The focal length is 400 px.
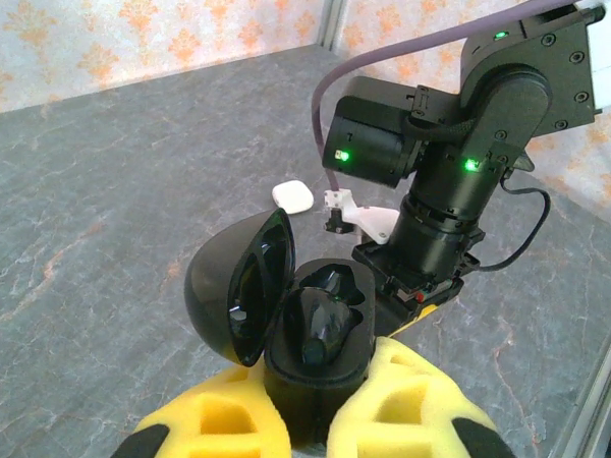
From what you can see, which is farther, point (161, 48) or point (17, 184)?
point (161, 48)

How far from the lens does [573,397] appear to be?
392 mm

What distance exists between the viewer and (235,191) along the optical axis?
19.64 inches

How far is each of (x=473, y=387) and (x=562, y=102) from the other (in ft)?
0.90

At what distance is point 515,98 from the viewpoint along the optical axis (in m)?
0.21

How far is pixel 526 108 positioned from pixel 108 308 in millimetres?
361

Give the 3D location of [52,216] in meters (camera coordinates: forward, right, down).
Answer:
(0.422, -0.268, -0.014)

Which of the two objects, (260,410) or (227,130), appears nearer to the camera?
(260,410)

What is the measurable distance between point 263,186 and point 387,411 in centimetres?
46.0

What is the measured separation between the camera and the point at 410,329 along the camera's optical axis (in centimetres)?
41.0

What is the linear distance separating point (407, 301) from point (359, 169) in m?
0.11

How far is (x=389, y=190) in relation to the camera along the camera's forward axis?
559 millimetres

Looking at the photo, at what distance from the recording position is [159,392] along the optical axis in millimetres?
325

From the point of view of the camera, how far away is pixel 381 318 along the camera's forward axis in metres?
0.32

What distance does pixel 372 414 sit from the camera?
0.06 m

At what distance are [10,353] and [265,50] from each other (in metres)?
0.68

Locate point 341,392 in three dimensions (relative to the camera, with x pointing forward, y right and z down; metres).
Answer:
(0.069, 0.006, 0.028)

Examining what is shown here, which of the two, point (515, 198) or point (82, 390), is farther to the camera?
point (515, 198)

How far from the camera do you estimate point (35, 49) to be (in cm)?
51.4

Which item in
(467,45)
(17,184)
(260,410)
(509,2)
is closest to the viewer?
(260,410)

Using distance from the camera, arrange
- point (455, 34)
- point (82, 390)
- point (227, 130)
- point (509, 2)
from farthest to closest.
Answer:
1. point (509, 2)
2. point (227, 130)
3. point (82, 390)
4. point (455, 34)

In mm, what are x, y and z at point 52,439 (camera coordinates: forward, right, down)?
(290, -183, 152)

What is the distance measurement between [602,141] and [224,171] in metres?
0.58
